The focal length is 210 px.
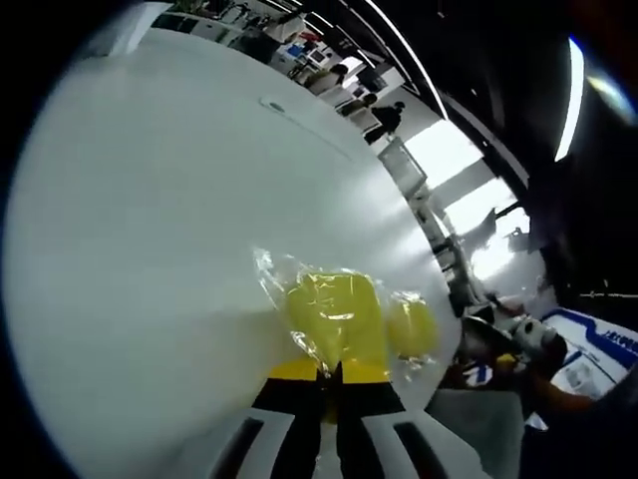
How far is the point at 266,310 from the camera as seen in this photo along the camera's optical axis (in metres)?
0.143

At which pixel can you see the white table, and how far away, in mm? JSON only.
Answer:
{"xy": [150, 249], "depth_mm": 94}

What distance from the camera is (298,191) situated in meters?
0.243

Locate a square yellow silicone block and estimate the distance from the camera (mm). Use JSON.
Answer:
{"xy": [334, 314], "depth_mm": 108}

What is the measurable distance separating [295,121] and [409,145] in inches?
175.72

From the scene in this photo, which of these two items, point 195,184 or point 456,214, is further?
point 456,214

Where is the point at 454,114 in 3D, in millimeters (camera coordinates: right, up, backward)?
(2546, 2910, -3009)

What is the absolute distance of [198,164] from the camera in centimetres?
14.6

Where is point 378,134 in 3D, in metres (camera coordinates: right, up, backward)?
(0.729, 1.828, -2.713)

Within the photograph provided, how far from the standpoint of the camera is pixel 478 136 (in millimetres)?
2743

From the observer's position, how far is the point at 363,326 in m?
0.113

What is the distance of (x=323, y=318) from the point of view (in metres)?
0.105

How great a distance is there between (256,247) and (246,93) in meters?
0.309

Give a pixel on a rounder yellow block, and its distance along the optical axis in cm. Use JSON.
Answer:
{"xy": [410, 328], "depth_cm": 23.0}

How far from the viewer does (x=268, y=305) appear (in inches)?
5.76

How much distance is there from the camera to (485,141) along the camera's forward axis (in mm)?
2614

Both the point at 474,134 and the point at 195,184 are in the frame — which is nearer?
the point at 195,184

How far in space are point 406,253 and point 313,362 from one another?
401 millimetres

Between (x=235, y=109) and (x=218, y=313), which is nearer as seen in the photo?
(x=218, y=313)
